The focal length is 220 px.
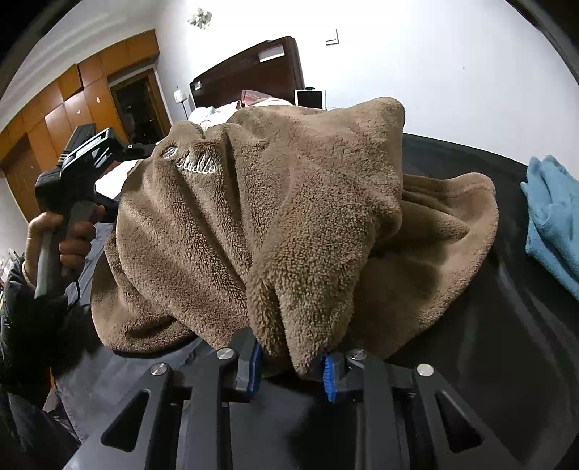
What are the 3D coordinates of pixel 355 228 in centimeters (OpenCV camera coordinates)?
(2.7, -1.2, 9.2)

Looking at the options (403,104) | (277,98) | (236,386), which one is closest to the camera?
(236,386)

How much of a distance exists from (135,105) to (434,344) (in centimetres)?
465.9

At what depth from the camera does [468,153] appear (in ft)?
0.92

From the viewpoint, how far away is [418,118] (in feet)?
2.31

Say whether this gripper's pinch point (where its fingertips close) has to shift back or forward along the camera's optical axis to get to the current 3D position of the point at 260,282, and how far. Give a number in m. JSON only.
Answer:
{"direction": "back", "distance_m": 0.042}

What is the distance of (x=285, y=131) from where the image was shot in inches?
5.41

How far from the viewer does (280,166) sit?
0.12 m

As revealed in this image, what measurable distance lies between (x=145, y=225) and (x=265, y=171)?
0.09m

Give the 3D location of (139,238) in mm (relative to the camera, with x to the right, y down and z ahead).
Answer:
(-111, -13, 134)

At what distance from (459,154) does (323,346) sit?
0.40 meters

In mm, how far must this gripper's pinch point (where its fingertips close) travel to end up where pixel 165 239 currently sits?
98

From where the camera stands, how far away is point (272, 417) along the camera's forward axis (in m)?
0.09

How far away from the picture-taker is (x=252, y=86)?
1.21 metres

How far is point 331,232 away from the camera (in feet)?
0.30

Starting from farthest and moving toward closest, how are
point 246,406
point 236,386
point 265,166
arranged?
point 265,166 → point 246,406 → point 236,386

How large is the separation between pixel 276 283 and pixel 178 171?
11.5 centimetres

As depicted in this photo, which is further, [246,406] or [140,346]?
[140,346]

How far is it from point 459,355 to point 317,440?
0.09 metres

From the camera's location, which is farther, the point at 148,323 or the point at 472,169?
the point at 472,169

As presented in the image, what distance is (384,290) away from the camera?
0.13 m

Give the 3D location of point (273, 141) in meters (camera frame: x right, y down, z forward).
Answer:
(-0.013, -0.078, 0.136)

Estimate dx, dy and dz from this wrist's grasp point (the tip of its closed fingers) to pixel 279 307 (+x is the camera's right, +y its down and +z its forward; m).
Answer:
(-0.006, -0.016, -0.043)

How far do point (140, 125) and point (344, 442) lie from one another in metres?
4.64

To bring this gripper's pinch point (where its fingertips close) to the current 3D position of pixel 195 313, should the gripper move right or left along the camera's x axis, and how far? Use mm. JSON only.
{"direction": "left", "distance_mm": 60}

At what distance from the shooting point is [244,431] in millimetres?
86

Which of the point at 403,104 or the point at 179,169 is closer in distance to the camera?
the point at 179,169
